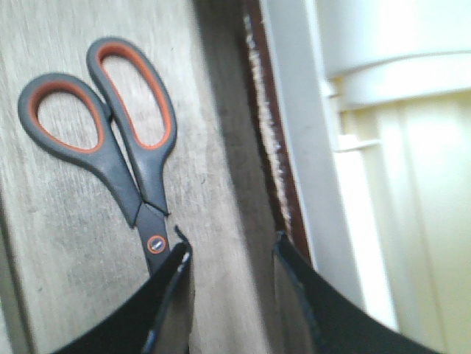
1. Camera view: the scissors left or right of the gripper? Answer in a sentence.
I'm going with left.
